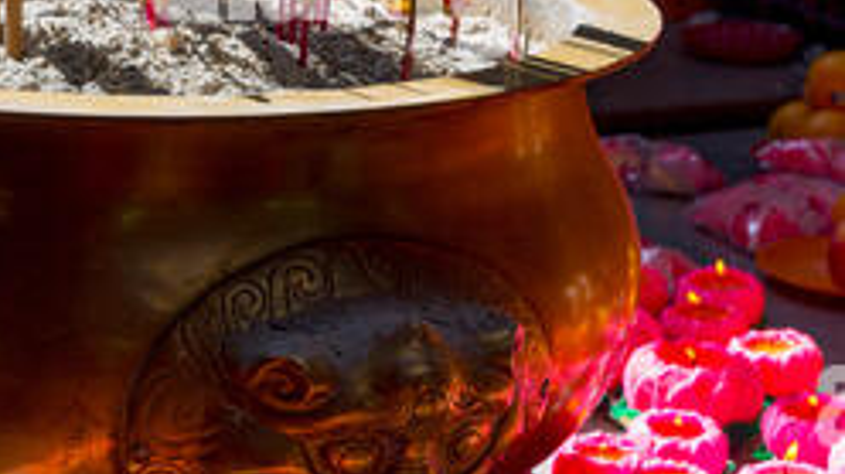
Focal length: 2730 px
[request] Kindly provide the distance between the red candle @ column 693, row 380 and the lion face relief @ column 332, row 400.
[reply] About 48.0 cm.
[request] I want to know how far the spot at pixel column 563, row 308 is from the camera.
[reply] About 117.4 cm.
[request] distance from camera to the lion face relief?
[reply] About 106.4 cm.
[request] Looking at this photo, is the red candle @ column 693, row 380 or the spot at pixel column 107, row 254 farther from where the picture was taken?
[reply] The red candle @ column 693, row 380.
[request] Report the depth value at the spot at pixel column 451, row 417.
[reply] About 107.9 cm.
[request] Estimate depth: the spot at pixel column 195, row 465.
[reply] About 108.9 cm.
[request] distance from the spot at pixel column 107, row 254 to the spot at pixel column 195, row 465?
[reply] About 9.1 cm.
